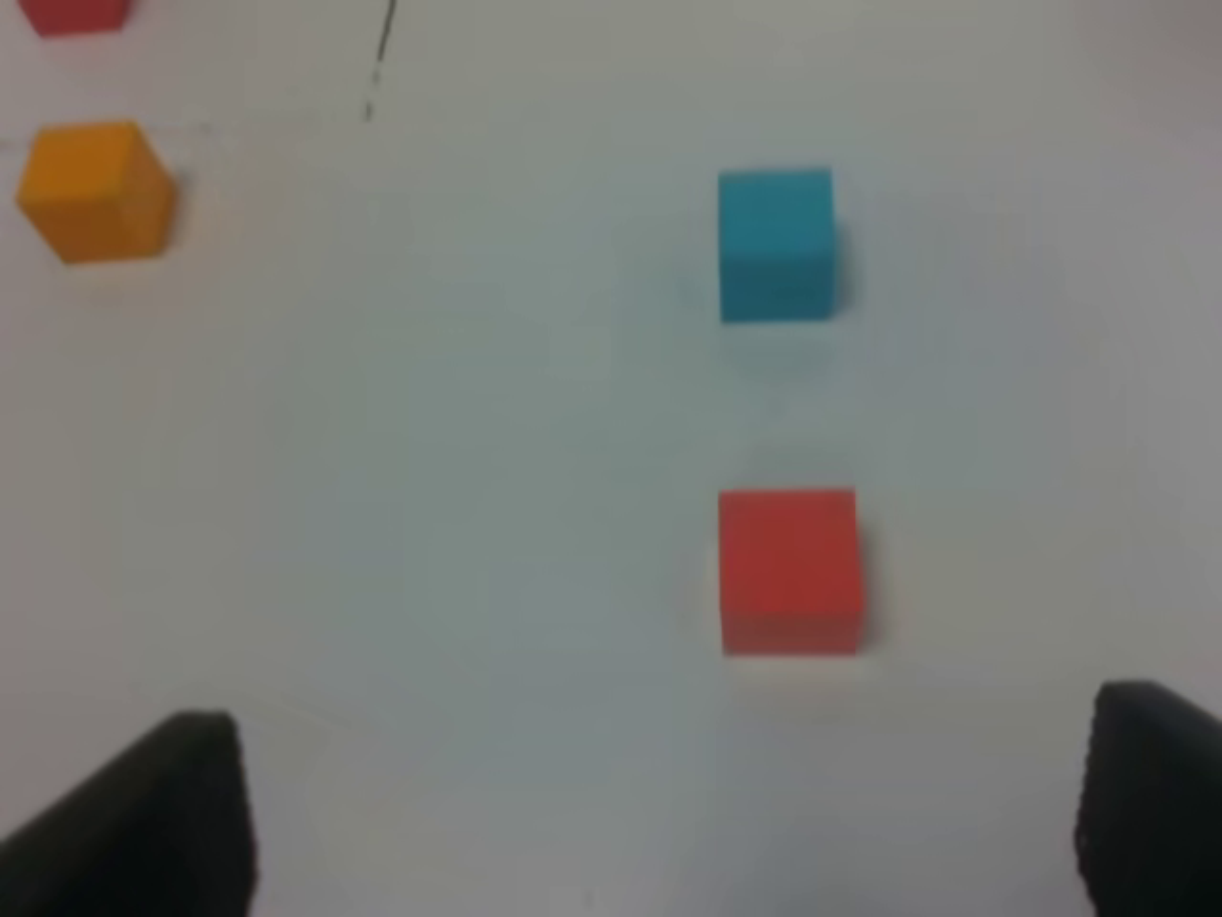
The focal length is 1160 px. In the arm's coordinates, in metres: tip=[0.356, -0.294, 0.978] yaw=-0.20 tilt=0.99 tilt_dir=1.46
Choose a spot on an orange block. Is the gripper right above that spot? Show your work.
Orange block: at (96, 191)
Where the gripper would land: below the picture
Offset right in the picture ≈ -0.208 m
Offset up in the picture ≈ 0.284 m
Picture right, in the arm's axes = (cos(yaw), sin(yaw)) = (cos(-0.20), sin(-0.20)) = (0.980, -0.199)
Picture up, in the arm's axes = (-sin(yaw), cos(yaw)) = (0.199, 0.980)
Move = offset right × picture right + offset up × picture up = -0.208 × (0.980, -0.199) + 0.284 × (0.199, 0.980) = (-0.147, 0.320) m
Goal = tip + move = (0.356, -0.294) + (-0.147, 0.320) = (0.209, 0.026) m
Distance to move = √((-0.147)² + 0.320²) = 0.352 m
Lined up (within 0.02 m)? 0.352 ≥ 0.02, so no
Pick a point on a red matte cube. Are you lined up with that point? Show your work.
Red matte cube: at (791, 553)
Where the gripper would land: below the picture
Offset right in the picture ≈ 0.032 m
Offset up in the picture ≈ 0.120 m
Picture right, in the arm's axes = (cos(yaw), sin(yaw)) = (cos(-0.20), sin(-0.20)) = (0.980, -0.199)
Picture up, in the arm's axes = (-sin(yaw), cos(yaw)) = (0.199, 0.980)
Move = offset right × picture right + offset up × picture up = 0.032 × (0.980, -0.199) + 0.120 × (0.199, 0.980) = (0.055, 0.111) m
Goal = tip + move = (0.356, -0.294) + (0.055, 0.111) = (0.411, -0.183) m
Distance to move = √(0.055² + 0.111²) = 0.124 m
Lined up (within 0.02 m)? 0.124 ≥ 0.02, so no
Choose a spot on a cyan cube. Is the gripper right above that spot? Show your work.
Cyan cube: at (778, 214)
Where the gripper would land: below the picture
Offset right in the picture ≈ 0.040 m
Offset up in the picture ≈ 0.250 m
Picture right, in the arm's axes = (cos(yaw), sin(yaw)) = (cos(-0.20), sin(-0.20)) = (0.980, -0.199)
Picture up, in the arm's axes = (-sin(yaw), cos(yaw)) = (0.199, 0.980)
Move = offset right × picture right + offset up × picture up = 0.040 × (0.980, -0.199) + 0.250 × (0.199, 0.980) = (0.089, 0.237) m
Goal = tip + move = (0.356, -0.294) + (0.089, 0.237) = (0.445, -0.057) m
Distance to move = √(0.089² + 0.237²) = 0.253 m
Lined up (within 0.02 m)? 0.253 ≥ 0.02, so no
